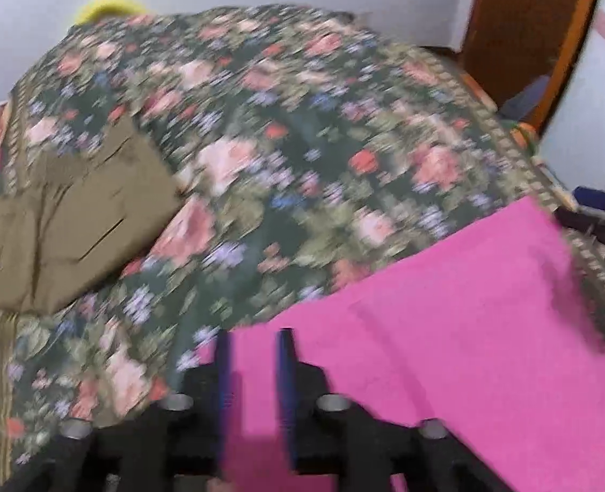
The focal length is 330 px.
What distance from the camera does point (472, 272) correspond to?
0.768 feet

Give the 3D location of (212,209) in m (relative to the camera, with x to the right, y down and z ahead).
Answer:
(-0.069, -0.029, 0.251)

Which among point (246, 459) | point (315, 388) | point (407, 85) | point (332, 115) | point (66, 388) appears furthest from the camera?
point (407, 85)

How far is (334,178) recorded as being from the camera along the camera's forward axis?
293mm

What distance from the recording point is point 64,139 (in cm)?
36.5

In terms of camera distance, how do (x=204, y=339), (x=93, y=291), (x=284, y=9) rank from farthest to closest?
(x=284, y=9), (x=93, y=291), (x=204, y=339)

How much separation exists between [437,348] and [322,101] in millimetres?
260

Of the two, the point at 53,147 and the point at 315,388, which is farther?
the point at 53,147

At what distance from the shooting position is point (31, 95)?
372mm

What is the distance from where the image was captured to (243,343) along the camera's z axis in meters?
0.168

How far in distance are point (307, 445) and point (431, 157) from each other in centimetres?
31.3

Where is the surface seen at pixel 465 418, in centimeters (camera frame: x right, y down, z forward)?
(10.1, 10.0, 16.0)

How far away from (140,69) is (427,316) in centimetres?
49.2

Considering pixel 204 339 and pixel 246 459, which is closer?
pixel 246 459

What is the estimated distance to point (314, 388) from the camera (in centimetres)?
8.9

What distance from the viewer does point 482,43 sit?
1.648 metres

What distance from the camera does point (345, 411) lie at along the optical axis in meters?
0.076

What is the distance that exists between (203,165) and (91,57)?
1.244ft

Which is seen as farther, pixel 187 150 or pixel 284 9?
pixel 284 9

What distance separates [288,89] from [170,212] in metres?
0.187

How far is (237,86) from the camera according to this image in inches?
13.07

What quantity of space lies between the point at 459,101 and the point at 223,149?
1.160 ft

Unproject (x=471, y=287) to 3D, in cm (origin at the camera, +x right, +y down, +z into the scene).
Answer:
(13.1, 3.0, 22.9)
